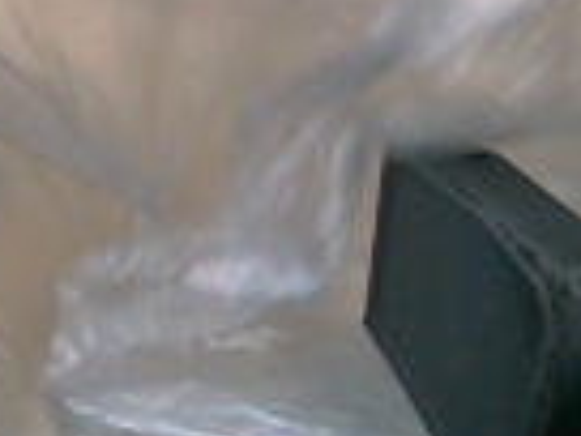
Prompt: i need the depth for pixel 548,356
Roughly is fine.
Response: 0.08 meters

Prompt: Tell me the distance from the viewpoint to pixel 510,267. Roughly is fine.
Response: 0.09 meters

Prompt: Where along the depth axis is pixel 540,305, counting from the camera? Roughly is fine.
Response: 0.08 meters

